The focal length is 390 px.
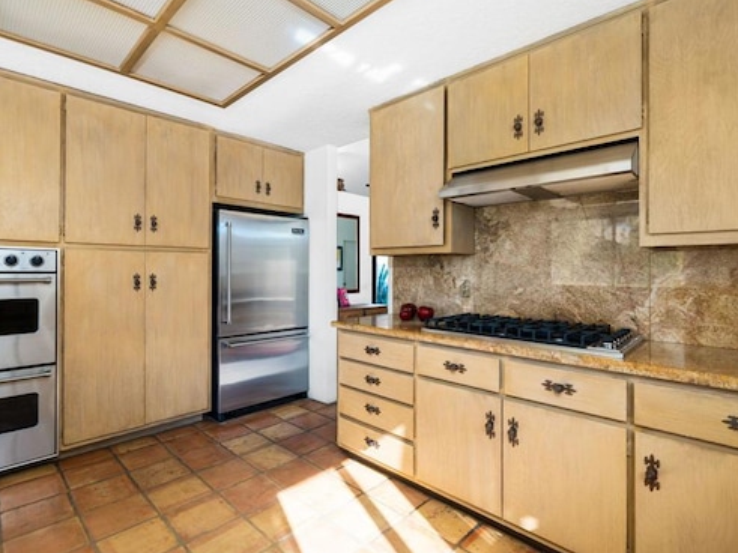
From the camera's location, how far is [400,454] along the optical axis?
2313 millimetres

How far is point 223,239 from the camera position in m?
3.22

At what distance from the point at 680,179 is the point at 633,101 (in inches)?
16.0

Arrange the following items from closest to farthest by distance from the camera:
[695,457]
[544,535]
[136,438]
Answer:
1. [695,457]
2. [544,535]
3. [136,438]

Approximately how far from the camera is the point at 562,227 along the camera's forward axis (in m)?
2.29

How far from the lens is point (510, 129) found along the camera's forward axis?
216 cm

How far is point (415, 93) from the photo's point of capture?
2.60 m

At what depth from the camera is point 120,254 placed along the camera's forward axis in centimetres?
274

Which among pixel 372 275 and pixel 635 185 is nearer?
pixel 635 185

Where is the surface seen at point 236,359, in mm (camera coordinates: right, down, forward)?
(-1128, 704, 3313)

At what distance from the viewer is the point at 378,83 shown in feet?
8.12

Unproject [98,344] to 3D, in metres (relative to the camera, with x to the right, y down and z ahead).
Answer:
(-1.85, 0.46, 2.63)

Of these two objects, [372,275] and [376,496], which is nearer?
[376,496]

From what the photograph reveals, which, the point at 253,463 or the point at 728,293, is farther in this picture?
the point at 253,463

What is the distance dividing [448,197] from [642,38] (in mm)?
1102

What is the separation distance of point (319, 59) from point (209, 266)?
73.2 inches

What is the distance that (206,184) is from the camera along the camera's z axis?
126 inches

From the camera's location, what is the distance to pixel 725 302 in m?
1.82

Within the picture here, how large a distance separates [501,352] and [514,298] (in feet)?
2.40

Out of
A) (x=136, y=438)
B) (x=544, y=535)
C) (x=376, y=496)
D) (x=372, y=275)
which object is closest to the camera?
(x=544, y=535)

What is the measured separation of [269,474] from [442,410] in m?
1.16

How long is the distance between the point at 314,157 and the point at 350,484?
2.87 metres

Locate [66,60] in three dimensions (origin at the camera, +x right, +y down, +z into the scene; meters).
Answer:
(-1.75, -1.25, 2.21)
